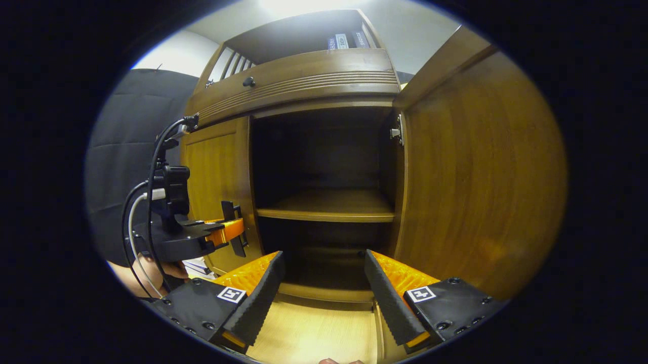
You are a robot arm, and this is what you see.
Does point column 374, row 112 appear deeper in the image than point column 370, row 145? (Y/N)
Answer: N
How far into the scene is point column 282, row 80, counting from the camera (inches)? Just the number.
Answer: 9.6
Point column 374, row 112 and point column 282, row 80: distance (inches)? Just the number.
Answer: 7.8
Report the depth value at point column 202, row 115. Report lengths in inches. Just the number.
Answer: 10.8
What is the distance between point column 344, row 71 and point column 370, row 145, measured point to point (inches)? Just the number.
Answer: 16.7
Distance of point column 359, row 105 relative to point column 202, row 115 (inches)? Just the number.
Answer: 14.4
